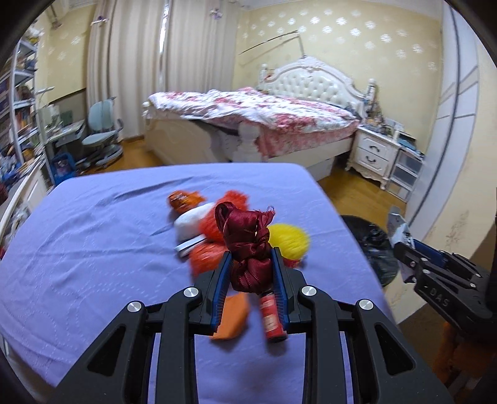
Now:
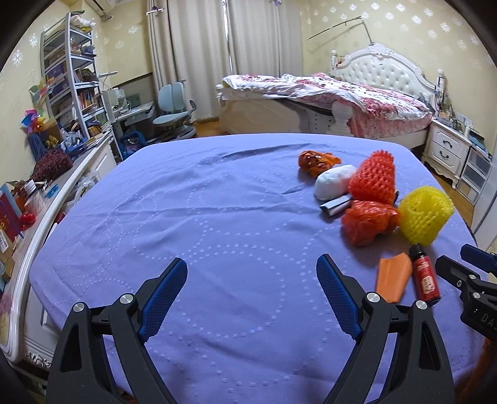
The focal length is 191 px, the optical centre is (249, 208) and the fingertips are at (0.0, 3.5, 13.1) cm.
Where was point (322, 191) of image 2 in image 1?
[179, 233]
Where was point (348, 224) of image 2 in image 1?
[192, 266]
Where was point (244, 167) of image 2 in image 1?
[129, 208]
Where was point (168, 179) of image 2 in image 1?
[74, 221]
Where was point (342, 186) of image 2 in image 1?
[196, 227]
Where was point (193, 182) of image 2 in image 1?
[90, 225]
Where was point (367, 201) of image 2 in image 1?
[209, 244]
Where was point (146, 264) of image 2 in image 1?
[58, 299]
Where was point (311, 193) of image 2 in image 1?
[174, 233]
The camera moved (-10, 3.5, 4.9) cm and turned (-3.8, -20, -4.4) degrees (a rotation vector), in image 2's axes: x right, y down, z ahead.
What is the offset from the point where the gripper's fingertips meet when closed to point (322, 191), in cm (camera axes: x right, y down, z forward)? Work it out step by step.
Match in image 1: (179, 233)
Lens distortion: too large to triangulate
Depth: about 23.4 cm
Right of the camera: about 9.4 cm
Down from the camera: about -2.3 cm
From the fingertips = (right, down, depth) - fingertips = (9.4, -2.3, 23.4) - (0.0, 3.5, 13.1) = (9.4, -5.8, 10.3) cm
Between the fingers? no
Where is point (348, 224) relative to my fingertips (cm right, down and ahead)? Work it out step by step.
Match in image 1: (192, 266)
Lens distortion: too large to triangulate
Depth: about 18.2 cm
Right of the camera: about 10.4 cm
Down from the camera: about 1.7 cm
From the fingertips = (right, down, depth) - fingertips = (10.4, 1.7, 18.2) - (0.0, 3.5, 13.1) = (10.4, -1.8, 5.1) cm
Between the fingers? no
